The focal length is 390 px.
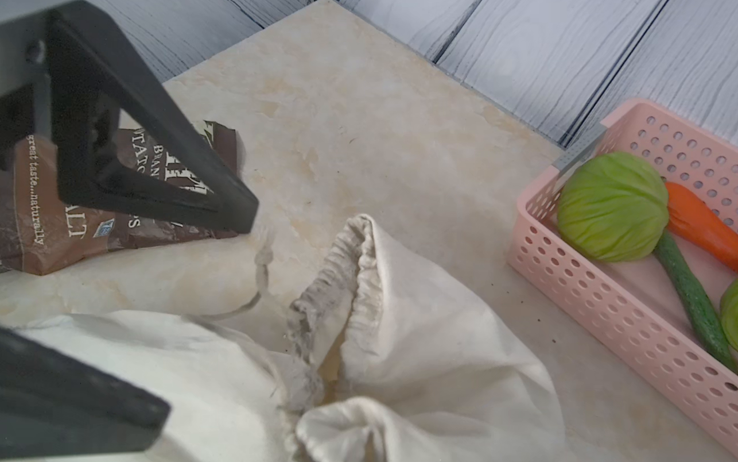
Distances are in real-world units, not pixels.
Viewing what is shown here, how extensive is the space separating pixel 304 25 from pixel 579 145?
461mm

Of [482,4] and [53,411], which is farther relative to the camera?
[482,4]

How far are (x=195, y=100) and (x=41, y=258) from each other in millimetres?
262

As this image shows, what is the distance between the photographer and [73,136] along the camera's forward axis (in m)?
0.141

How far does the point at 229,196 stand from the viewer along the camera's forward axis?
0.149 metres

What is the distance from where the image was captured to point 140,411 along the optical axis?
8.1 cm

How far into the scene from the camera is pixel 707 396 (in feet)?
0.891

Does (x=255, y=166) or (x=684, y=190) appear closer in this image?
(x=684, y=190)

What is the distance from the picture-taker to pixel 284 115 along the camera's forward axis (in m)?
0.534

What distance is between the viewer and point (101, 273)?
0.417 m

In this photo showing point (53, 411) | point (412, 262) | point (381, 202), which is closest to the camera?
point (53, 411)

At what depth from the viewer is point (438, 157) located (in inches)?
18.92

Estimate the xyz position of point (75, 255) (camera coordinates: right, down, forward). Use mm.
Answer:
(-311, 26, 417)

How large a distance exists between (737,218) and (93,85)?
1.662 ft

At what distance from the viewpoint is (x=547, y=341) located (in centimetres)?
34.8

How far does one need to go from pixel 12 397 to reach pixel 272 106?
51.3 centimetres

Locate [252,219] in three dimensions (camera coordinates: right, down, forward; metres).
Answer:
(-0.046, -0.003, 0.157)

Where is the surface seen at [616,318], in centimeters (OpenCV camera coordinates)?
(20.4, 6.8, 30.7)

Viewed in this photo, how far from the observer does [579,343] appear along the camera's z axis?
346 millimetres

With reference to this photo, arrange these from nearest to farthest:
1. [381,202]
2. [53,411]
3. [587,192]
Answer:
[53,411] < [587,192] < [381,202]

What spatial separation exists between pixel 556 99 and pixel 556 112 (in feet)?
0.051

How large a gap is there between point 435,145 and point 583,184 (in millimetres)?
187

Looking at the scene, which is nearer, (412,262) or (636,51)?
(412,262)
